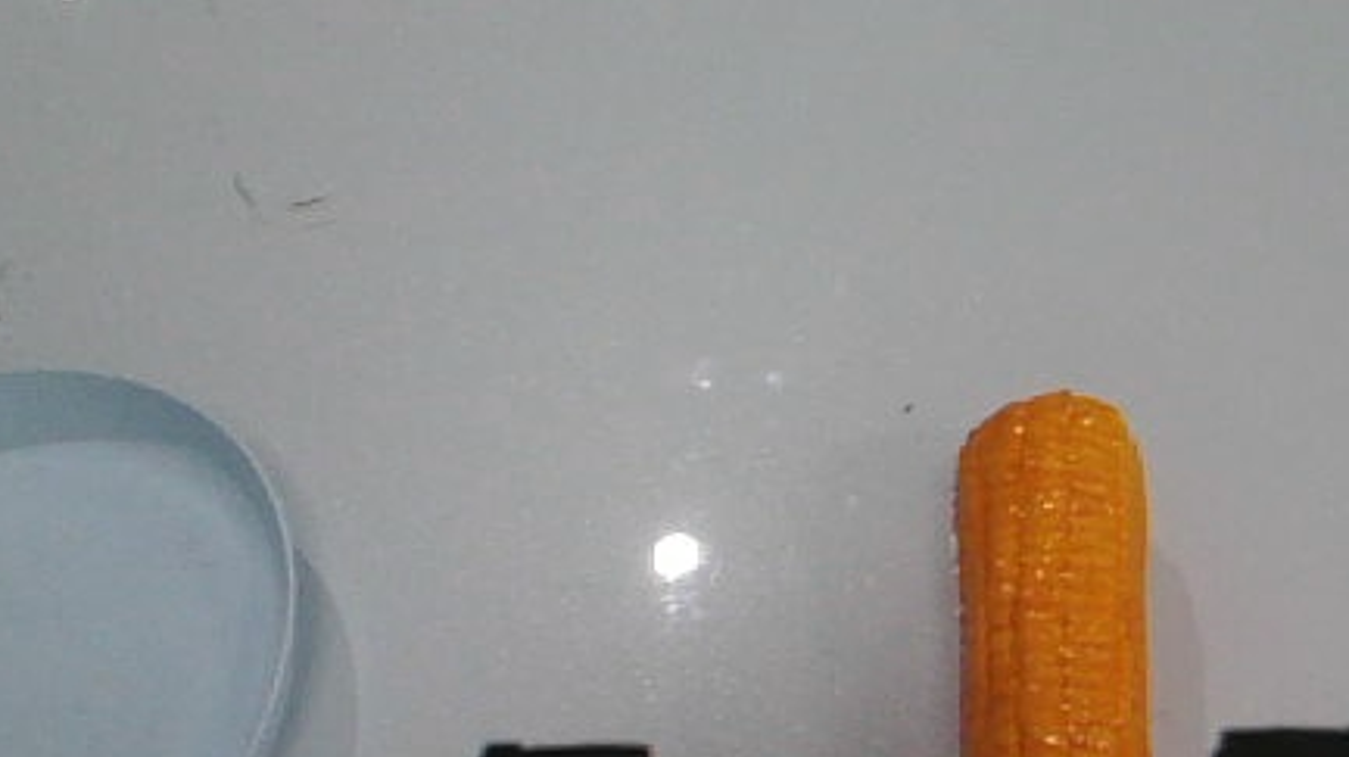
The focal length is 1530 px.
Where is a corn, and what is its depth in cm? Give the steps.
Position in the image: (1051, 478)
Opposite edges: (964, 710), (1145, 706)
Size in pixels = sqrt((1145 - 964)^2 + (710 - 706)^2) = 181 px
True size: about 3.7 cm
Distance from the camera = focal length * true size / size in pixels = 1530 * 3.7 / 181 = 31.3 cm
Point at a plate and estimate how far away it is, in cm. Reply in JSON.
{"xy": [104, 549], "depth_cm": 39.8}
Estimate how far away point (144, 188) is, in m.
0.47
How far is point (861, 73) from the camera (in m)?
0.47
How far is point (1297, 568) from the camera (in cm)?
36.6
